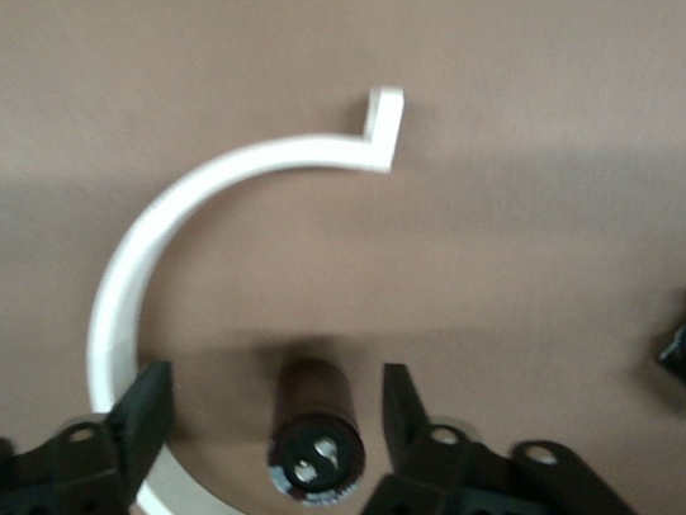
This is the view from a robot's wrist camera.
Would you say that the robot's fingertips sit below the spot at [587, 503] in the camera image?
no

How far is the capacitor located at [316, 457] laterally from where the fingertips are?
right: 1.3 cm

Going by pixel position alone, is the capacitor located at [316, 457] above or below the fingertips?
below

